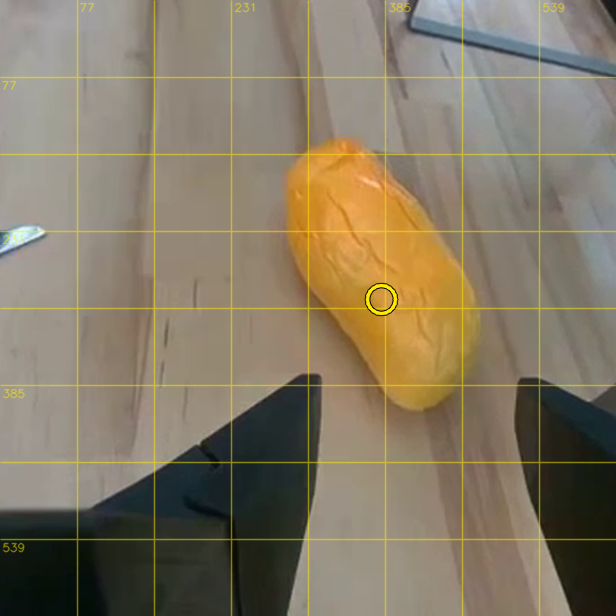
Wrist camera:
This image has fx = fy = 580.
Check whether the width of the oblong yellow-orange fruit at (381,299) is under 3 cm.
No

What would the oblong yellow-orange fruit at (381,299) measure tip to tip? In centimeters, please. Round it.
About 11 cm

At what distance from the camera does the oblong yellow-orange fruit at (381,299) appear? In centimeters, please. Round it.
About 21 cm

